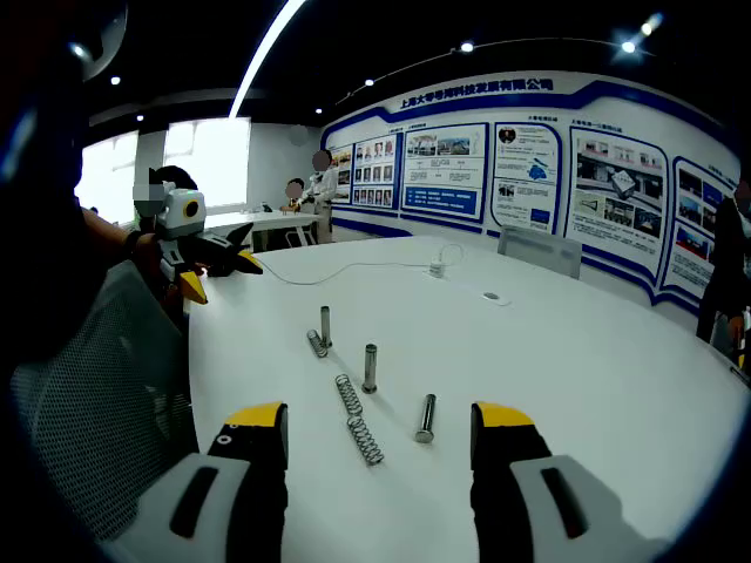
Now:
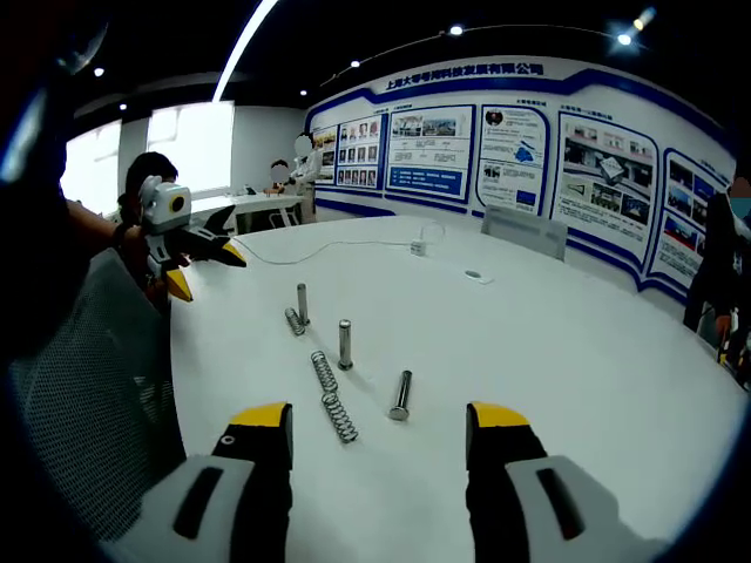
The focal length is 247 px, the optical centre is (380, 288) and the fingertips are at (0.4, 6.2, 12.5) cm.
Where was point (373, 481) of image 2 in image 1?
[398, 502]
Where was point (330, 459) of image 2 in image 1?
[354, 480]
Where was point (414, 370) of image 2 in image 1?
[437, 394]
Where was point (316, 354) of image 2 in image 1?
[340, 377]
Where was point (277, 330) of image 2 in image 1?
[299, 351]
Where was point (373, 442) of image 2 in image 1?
[398, 466]
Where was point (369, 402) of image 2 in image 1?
[394, 426]
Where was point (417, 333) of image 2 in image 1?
[439, 356]
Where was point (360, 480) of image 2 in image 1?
[385, 501]
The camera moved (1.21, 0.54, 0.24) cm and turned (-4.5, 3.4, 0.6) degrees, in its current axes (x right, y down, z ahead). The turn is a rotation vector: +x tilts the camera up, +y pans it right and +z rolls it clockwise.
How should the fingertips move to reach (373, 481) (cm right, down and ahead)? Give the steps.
In image 1: (398, 502)
Lens distortion: too large to triangulate
Estimated depth ≈ 14.5 cm
Right of the camera ≈ -0.5 cm
Down from the camera ≈ 14.6 cm
Offset = (right, down, depth) - fingertips = (-0.5, 14.6, 14.5) - (0.4, 6.2, 12.5) = (-0.9, 8.4, 2.0) cm
Between the fingers? no
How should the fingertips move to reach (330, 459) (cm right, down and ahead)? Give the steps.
In image 1: (354, 480)
Lens distortion: too large to triangulate
Estimated depth ≈ 16.0 cm
Right of the camera ≈ -4.0 cm
Down from the camera ≈ 13.6 cm
Offset = (right, down, depth) - fingertips = (-4.0, 13.6, 16.0) - (0.4, 6.2, 12.5) = (-4.4, 7.4, 3.5) cm
Between the fingers? no
